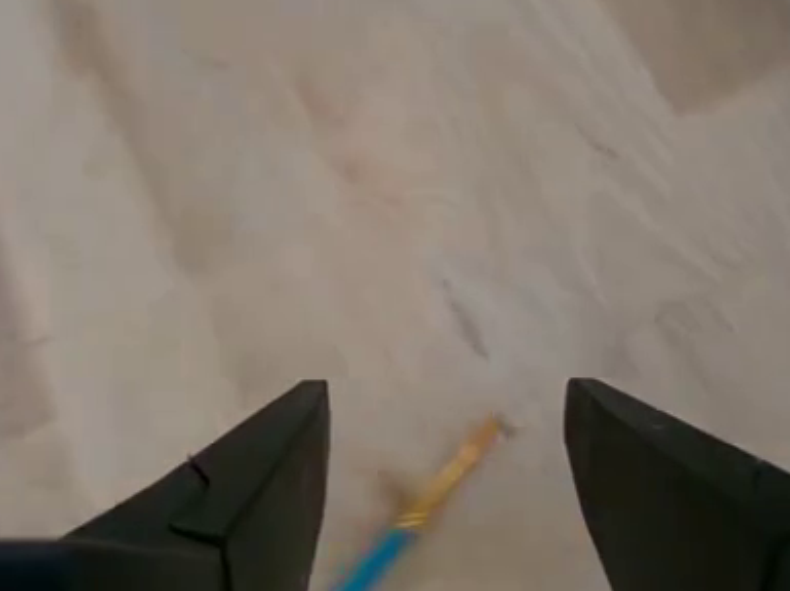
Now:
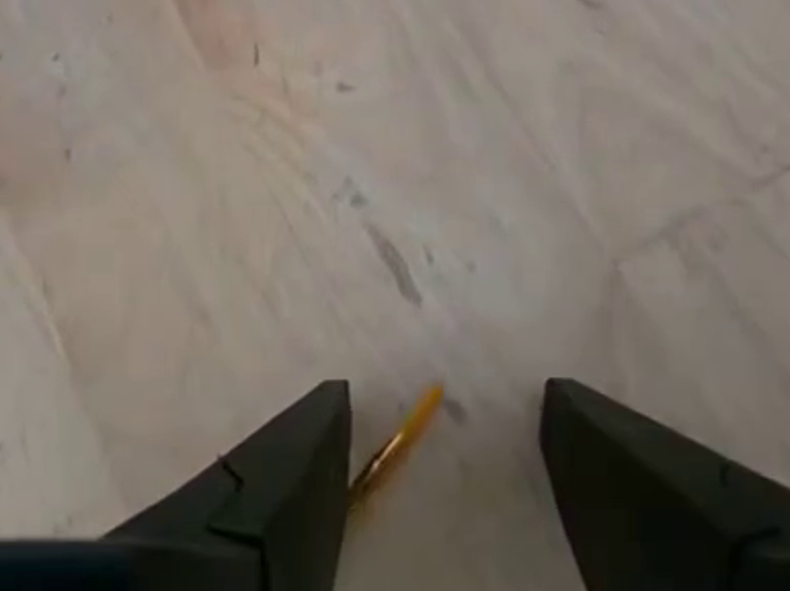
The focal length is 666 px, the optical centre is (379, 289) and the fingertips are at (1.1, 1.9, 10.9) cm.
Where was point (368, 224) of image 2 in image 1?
[451, 301]
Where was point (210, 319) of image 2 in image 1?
[340, 360]
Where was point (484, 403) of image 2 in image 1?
[530, 429]
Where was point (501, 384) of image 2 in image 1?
[541, 415]
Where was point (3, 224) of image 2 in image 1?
[190, 288]
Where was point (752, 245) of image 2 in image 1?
[714, 331]
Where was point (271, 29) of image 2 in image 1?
[383, 155]
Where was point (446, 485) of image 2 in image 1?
[505, 496]
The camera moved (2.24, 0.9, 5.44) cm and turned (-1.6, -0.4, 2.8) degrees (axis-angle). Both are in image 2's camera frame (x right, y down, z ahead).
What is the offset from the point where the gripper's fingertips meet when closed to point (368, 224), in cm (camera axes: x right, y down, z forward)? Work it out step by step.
Match in image 1: (451, 301)
Lens distortion: small
Without the rotation = (451, 301) rotated by (1.6, 0.4, -2.8) degrees = (456, 279)
Disparity in x = 456 − 368 = 88 px
Pixels from centre = 456 − 379 = 77 px
Depth = (focal length × move right − pixels from centre × move ahead) ÷ disparity = (666 × 2.24 − 77 × 5.44) ÷ 88 = (1491.84 − 418.88) ÷ 88 = 1072.96 ÷ 88 = 12.2 cm
Right of the camera = (x − centre x) × depth ÷ focal length = (368 − 379) × 12.2 ÷ 666 = -0.2 cm
Down from the camera = (y − centre y) × depth ÷ focal length = (224 − 289) × 12.2 ÷ 666 = -1.2 cm
Offset = (right, down, depth) − fingertips = (-0.2, -1.2, 12.2) − (1.1, 1.9, 10.9) = (-1.3, -3.1, 1.3) cm
Between the fingers? no
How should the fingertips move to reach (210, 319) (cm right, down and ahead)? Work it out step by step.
Match in image 1: (340, 360)
Lens distortion: small
Without the rotation = (340, 360) rotated by (1.6, 0.4, -2.8) degrees = (348, 343)
Disparity in x = 348 − 210 = 138 px
Pixels from centre = 348 − 379 = -31 px
Depth = (focal length × move right − pixels from centre × move ahead) ÷ disparity = (666 × 2.24 − (-31) × 5.44) ÷ 138 = (1491.84 − (-168.64)) ÷ 138 = 1660.48 ÷ 138 = 12.0 cm
Right of the camera = (x − centre x) × depth ÷ focal length = (210 − 379) × 12.0 ÷ 666 = -3.0 cm
Down from the camera = (y − centre y) × depth ÷ focal length = (319 − 289) × 12.0 ÷ 666 = 0.5 cm
Offset = (right, down, depth) − fingertips = (-3.0, 0.5, 12.0) − (1.1, 1.9, 10.9) = (-4.1, -1.4, 1.1) cm
Between the fingers? maybe
